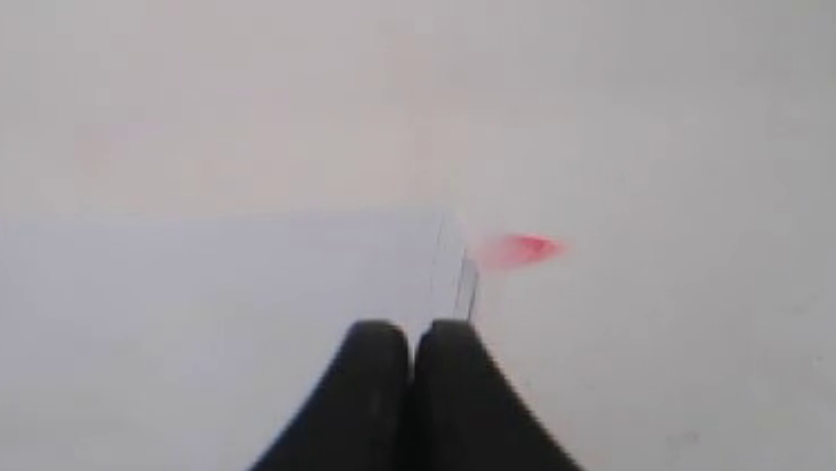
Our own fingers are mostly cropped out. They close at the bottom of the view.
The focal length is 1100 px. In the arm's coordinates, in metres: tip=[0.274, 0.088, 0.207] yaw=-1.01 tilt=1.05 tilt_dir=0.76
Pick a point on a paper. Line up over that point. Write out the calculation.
Paper: pixel (81, 398)
Where the gripper would land: below the image
Gap right in the image ≈ -0.205 m
Gap up in the image ≈ 0.144 m
Image right, in the arm's axes = (cos(yaw), sin(yaw)) = (cos(-1.01), sin(-1.01)) = (0.532, -0.847)
Image up, in the arm's axes = (-sin(yaw), cos(yaw)) = (0.847, 0.532)
Move = gap right × image right + gap up × image up = -0.205 × (0.532, -0.847) + 0.144 × (0.847, 0.532) = (0.013, 0.250) m
Goal = tip + move = (0.274, 0.088) + (0.013, 0.250) = (0.287, 0.338) m
Distance to move = √(0.013² + 0.250²) = 0.250 m
Lined up before the move (within 0.02 m)? 0.250 ≥ 0.02, so no
